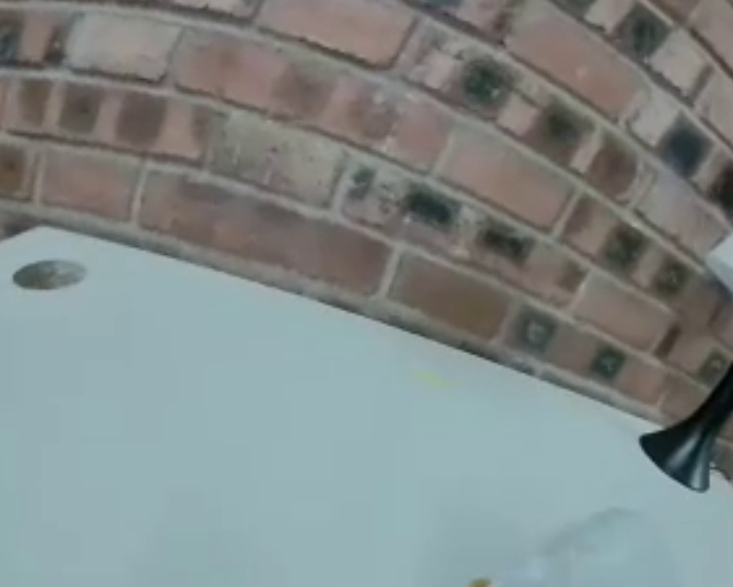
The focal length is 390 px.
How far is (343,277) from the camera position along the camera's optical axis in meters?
0.400

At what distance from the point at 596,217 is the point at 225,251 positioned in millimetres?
342

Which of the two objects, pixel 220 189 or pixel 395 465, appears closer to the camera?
pixel 395 465

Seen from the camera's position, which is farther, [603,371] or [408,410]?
[603,371]

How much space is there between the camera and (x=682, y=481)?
26.6cm

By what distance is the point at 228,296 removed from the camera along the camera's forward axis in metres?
0.363

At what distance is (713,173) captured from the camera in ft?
1.047

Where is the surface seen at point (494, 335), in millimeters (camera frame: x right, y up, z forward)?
(127, -38, 398)

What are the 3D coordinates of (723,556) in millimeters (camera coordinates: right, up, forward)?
(266, -192, 169)

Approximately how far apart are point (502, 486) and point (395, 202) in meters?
0.261

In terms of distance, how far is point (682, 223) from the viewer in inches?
13.29

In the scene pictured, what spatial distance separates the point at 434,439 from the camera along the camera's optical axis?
242 mm

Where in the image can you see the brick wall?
(489, 6)

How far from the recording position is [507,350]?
401 mm

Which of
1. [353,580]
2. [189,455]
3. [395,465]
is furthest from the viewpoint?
[395,465]

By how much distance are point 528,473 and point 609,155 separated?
302 mm

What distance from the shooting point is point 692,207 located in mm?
332

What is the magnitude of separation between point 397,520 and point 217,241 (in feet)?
1.026
